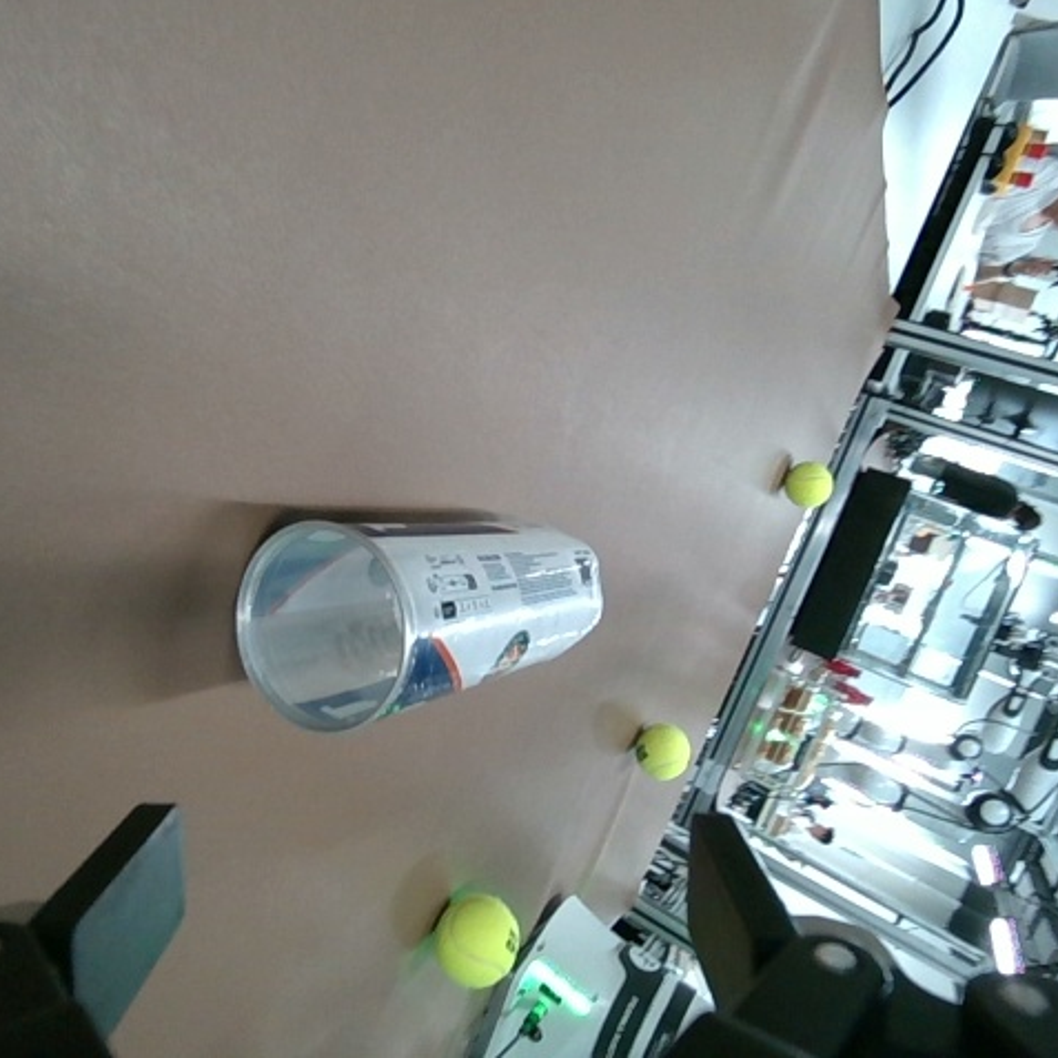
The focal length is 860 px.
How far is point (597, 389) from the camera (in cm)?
53.7
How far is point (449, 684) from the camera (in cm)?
34.2
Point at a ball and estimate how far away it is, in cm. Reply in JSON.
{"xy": [475, 934], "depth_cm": 65.0}
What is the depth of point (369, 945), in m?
0.568
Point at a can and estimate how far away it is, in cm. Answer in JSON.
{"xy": [426, 635], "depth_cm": 32.0}
